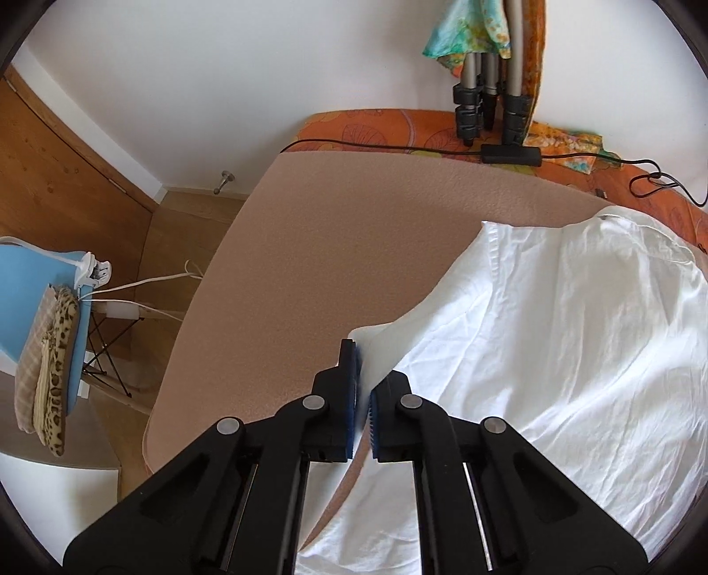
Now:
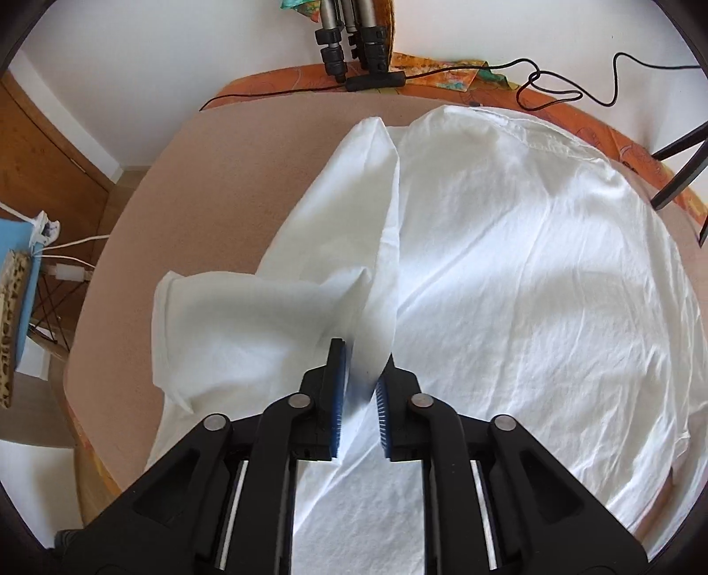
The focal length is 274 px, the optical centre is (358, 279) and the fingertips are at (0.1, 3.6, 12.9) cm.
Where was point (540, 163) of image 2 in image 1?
[659, 279]
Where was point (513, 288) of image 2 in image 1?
[630, 396]
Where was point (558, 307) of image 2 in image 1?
[653, 402]
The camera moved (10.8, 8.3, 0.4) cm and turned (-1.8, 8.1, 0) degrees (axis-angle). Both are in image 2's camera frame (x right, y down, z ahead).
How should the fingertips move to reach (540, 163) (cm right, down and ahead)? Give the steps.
Match in image 1: (659, 279)
Lens distortion: too large to triangulate
Depth by eye: about 15.5 cm
Right of the camera: about 13.5 cm
Down from the camera: about -8.6 cm
From the fingertips = (right, down, depth) - fingertips = (13.5, -8.6, 15.5) - (0.1, 3.6, 12.9) = (13.4, -12.2, 2.6) cm
Is that point where the fingertips would close? no
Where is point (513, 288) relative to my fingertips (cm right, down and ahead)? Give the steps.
Match in image 1: (630, 396)
Lens distortion: too large to triangulate
Depth by eye: about 14.5 cm
Right of the camera: about 9.3 cm
Down from the camera: about 0.5 cm
From the fingertips = (right, down, depth) - fingertips = (9.3, 0.5, 14.5) - (0.1, 3.6, 12.9) = (9.2, -3.1, 1.6) cm
Is that point where the fingertips would close? no
